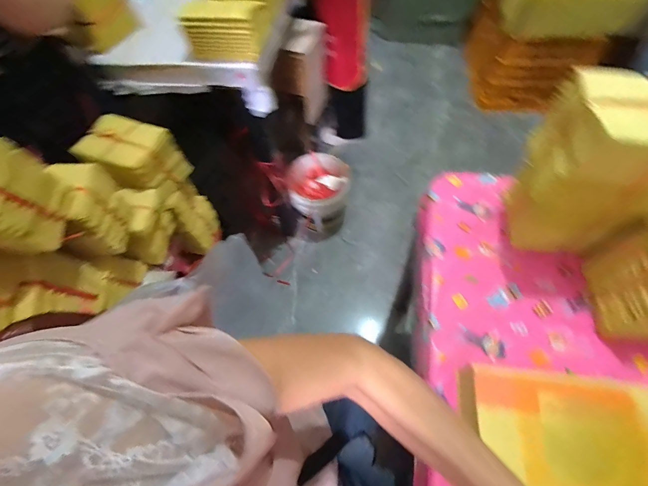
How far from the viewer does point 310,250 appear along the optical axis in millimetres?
1429

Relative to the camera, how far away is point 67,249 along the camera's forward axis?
521 millimetres

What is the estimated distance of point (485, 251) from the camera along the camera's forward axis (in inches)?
22.20

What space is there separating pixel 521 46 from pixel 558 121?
4.747 ft

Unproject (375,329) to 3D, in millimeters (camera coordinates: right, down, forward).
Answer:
(211, 354, 1295)

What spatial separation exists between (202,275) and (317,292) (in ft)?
1.77

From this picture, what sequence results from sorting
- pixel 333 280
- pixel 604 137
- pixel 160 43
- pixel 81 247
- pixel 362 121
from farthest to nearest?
pixel 362 121
pixel 333 280
pixel 160 43
pixel 81 247
pixel 604 137

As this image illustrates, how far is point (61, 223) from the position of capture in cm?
47.5

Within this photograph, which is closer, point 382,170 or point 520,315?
point 520,315

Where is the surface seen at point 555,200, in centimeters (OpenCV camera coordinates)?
(33.3, -6.1, 45.5)

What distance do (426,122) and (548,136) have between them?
57.69 inches

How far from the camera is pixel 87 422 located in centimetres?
14.7

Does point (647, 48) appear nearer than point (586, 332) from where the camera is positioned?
No

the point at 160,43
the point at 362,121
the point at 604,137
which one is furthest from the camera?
the point at 362,121

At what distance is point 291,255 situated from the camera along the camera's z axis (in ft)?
4.66

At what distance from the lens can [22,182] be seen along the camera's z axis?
1.400 feet

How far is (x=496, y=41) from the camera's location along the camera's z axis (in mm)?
1561

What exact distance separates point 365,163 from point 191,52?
3.723ft

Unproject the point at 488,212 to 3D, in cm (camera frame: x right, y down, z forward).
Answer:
(31.0, -5.7, 59.6)

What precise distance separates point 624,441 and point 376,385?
0.31 m

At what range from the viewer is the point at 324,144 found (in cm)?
167.7

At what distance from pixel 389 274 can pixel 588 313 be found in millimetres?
878

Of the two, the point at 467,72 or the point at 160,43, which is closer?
the point at 160,43
